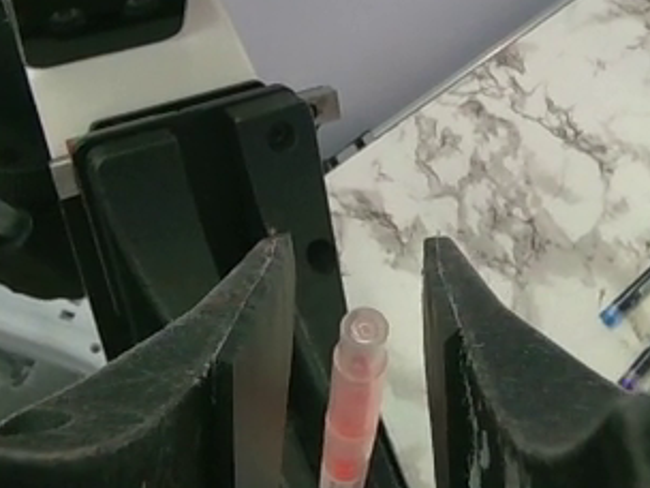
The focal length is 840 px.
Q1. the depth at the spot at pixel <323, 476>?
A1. approx. 186 mm

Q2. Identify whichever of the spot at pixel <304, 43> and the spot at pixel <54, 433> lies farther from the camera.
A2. the spot at pixel <304, 43>

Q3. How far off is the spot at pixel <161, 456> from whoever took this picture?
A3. approx. 68 mm

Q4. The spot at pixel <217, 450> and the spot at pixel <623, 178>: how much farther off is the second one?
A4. approx. 485 mm

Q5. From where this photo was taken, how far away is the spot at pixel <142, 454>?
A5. approx. 64 mm

